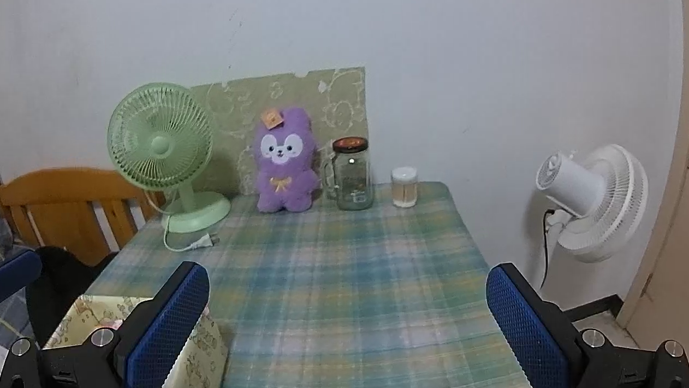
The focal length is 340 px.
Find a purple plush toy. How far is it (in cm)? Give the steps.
Position in the image: (287, 179)
Opposite edges: (256, 162), (312, 158)
Size in the image = √((312 − 256)² + (162 − 158)²) = 56 px
Real size ≈ 12.0 cm
Distance from the camera = focal length × real size / size in the image = 340 × 12.0 / 56 = 72.9 cm
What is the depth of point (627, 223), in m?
0.513
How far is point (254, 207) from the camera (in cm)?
74.7
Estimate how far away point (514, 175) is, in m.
0.807
